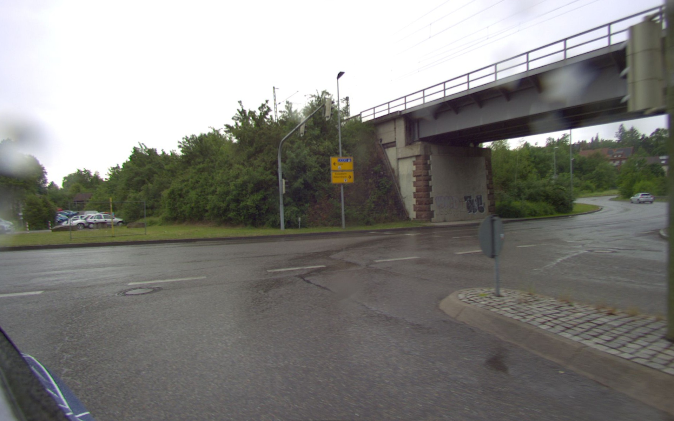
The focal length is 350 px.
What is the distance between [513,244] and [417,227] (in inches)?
487

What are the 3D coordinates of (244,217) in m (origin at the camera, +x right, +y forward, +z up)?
(-5.91, 23.67, -0.54)

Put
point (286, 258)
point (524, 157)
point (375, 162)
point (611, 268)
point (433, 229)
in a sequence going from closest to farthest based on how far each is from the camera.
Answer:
point (611, 268) < point (286, 258) < point (433, 229) < point (375, 162) < point (524, 157)

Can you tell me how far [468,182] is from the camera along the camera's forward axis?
2994cm

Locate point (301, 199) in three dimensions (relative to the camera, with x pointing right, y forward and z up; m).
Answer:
(-2.19, 25.44, 0.67)

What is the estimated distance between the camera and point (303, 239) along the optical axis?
20.5m

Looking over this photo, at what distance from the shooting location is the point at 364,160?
29058 mm

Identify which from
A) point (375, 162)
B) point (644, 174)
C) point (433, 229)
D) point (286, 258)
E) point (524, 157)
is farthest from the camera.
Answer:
point (644, 174)

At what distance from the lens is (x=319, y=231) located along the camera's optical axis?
23998 mm

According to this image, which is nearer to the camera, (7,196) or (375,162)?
(375,162)

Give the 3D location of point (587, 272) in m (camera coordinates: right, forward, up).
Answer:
(5.36, 7.33, -1.28)

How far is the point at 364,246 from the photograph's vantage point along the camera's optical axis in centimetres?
1437

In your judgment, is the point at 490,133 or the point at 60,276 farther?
the point at 490,133

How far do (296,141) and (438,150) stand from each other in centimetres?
1148

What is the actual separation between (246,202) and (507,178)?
30.1 meters

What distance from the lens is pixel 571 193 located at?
35.3 m

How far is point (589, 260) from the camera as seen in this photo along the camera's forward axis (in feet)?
28.5

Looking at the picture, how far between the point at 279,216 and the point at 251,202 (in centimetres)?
207

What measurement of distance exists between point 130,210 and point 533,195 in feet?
133

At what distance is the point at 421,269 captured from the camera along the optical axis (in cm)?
822

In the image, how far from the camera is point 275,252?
1287 cm

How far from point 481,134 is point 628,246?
56.1ft

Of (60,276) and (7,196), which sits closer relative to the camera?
(60,276)
